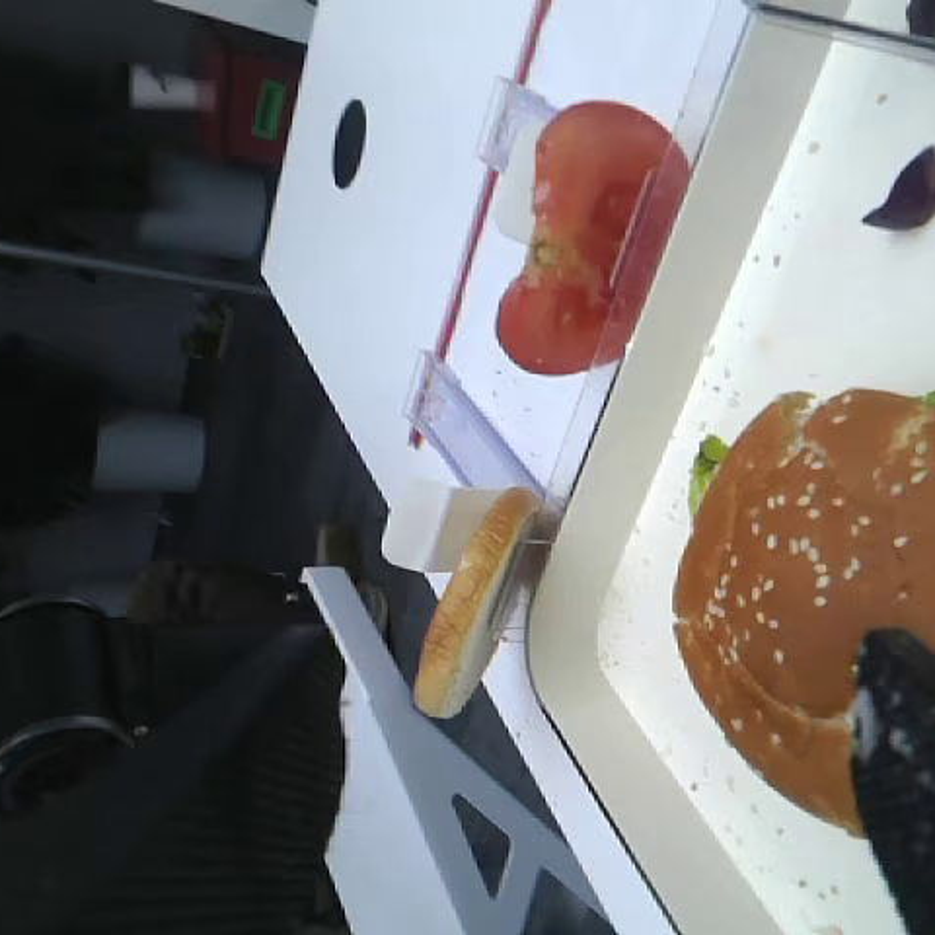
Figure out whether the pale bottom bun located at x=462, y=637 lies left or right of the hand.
Confirmed: left.
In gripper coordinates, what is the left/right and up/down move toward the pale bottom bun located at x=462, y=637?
You'd move 4.3 centimeters to the left and 9.9 centimeters down.
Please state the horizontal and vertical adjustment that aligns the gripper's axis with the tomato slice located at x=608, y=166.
The alignment correction needed for the tomato slice located at x=608, y=166 in the tool frame is 0.4 centimeters to the right and 4.4 centimeters up.
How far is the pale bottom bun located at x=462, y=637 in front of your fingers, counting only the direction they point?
16.3 centimeters along the approach axis.
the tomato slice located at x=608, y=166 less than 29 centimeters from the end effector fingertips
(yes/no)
Yes.
